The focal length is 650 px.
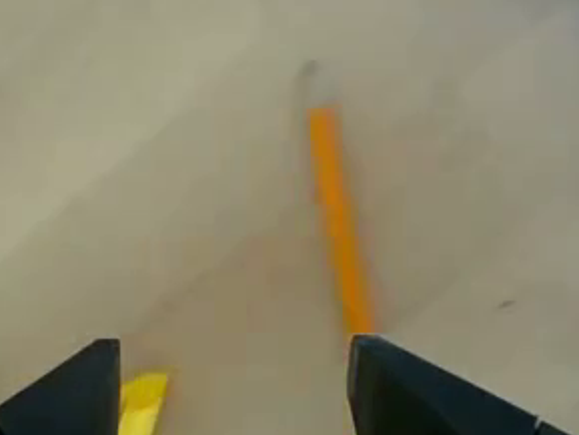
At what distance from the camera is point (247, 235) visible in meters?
0.206

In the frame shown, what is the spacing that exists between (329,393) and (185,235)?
0.221 ft

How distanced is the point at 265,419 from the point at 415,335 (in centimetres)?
5.3

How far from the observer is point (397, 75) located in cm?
20.7

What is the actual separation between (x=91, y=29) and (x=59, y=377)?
15.1 cm

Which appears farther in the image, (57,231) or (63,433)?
(57,231)

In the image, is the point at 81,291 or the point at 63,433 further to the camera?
the point at 81,291

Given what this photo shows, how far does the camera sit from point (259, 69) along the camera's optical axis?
0.674ft

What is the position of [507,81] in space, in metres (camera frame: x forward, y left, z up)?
(0.208, -0.062, 0.039)

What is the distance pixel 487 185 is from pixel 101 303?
0.124m

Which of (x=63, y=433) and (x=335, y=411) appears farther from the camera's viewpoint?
(x=335, y=411)

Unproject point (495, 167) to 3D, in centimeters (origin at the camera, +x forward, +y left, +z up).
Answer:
(20.8, -5.9, 1.4)

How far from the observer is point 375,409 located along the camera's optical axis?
95mm

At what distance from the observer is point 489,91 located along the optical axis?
208 mm

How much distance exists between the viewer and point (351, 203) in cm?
20.7

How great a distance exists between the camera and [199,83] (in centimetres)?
20.5

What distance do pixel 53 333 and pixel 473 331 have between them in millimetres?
132

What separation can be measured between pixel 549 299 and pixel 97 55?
0.516ft

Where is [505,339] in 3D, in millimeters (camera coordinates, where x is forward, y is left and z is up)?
(210, -63, -37)

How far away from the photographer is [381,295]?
0.208 m

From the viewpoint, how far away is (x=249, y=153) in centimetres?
20.6
